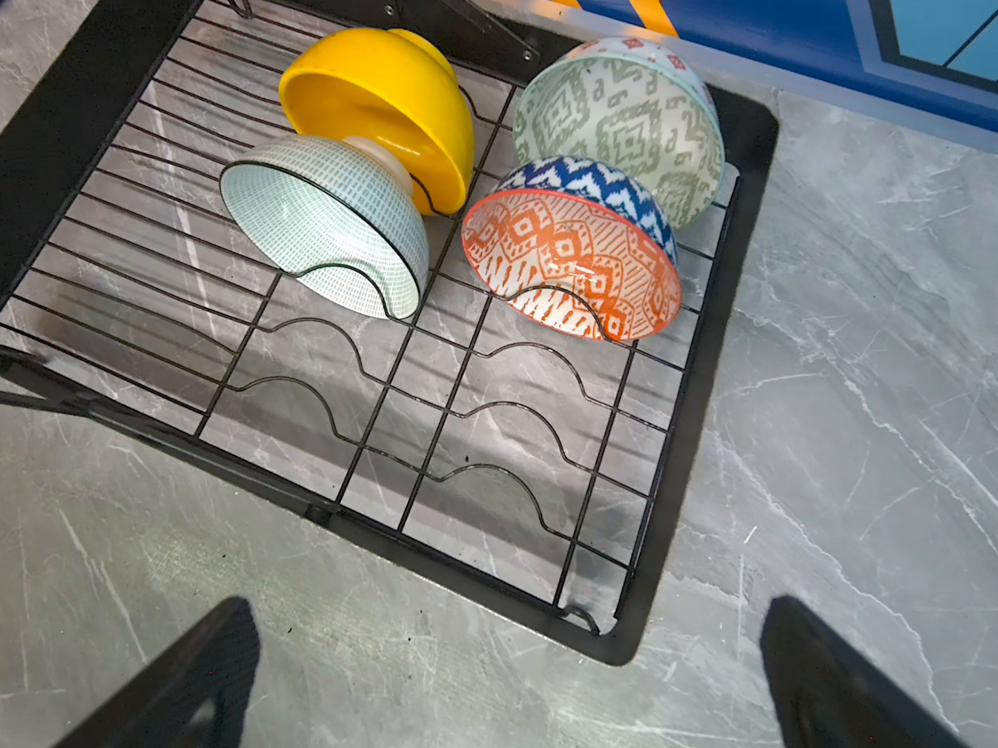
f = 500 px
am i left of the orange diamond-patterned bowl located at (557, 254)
Yes.
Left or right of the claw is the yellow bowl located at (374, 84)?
Left.
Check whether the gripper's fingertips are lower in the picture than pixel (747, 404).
Yes.
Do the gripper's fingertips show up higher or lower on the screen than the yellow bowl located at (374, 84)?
Lower.
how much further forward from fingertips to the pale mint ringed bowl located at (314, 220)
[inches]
9.5 in.
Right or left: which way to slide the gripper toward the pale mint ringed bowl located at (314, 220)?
Left.
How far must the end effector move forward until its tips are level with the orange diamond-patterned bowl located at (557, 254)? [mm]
237 mm.
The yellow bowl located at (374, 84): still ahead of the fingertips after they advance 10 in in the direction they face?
No.
